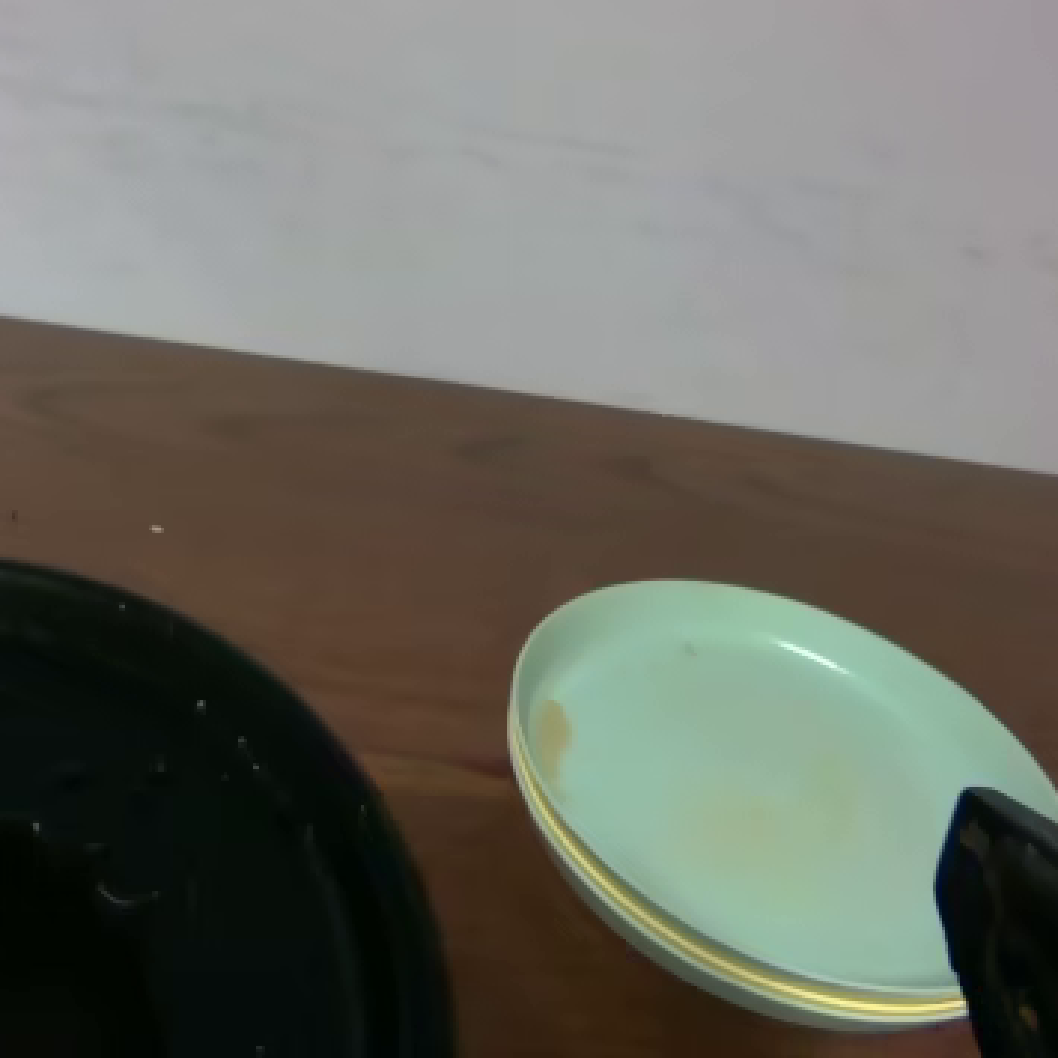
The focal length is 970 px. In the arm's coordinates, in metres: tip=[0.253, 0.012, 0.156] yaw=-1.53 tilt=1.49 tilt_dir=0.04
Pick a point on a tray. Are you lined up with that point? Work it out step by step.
Tray: at (165, 764)
Going straight down, the gripper lands: below the image
Offset right in the image: about -0.082 m
Offset up in the image: about 0.175 m
Image right, in the arm's axes = (cos(yaw), sin(yaw)) = (cos(-1.53), sin(-1.53)) = (0.041, -0.999)
Image up, in the arm's axes = (-sin(yaw), cos(yaw)) = (0.999, 0.041)
Move = offset right * image right + offset up * image up = -0.082 * (0.041, -0.999) + 0.175 * (0.999, 0.041) = (0.171, 0.089) m
Target = tip + move = (0.253, 0.012) + (0.171, 0.089) = (0.424, 0.101) m
Distance to move = sqrt(0.171^2 + 0.089^2) = 0.193 m
Lined up (within 0.02 m)? 0.193 >= 0.02, so no
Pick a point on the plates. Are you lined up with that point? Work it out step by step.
Plates: at (773, 767)
Going straight down, the gripper lands: below the image
Offset right in the image: about 0.134 m
Offset up in the image: about 0.204 m
Image right, in the arm's axes = (cos(yaw), sin(yaw)) = (cos(-1.53), sin(-1.53)) = (0.041, -0.999)
Image up, in the arm's axes = (-sin(yaw), cos(yaw)) = (0.999, 0.041)
Move = offset right * image right + offset up * image up = 0.134 * (0.041, -0.999) + 0.204 * (0.999, 0.041) = (0.209, -0.126) m
Target = tip + move = (0.253, 0.012) + (0.209, -0.126) = (0.462, -0.114) m
Distance to move = sqrt(0.209^2 + (-0.126)^2) = 0.244 m
Lined up (within 0.02 m)? 0.244 >= 0.02, so no
